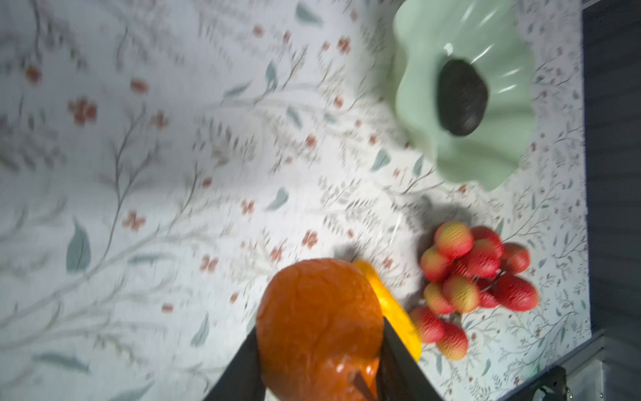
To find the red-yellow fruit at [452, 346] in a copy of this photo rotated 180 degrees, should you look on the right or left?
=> left
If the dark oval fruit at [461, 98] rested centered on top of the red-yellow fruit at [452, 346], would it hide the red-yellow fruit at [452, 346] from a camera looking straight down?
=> yes
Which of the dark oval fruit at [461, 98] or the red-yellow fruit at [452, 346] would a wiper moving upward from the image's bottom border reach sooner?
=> the red-yellow fruit
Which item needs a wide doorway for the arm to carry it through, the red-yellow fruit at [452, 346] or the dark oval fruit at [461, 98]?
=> the dark oval fruit
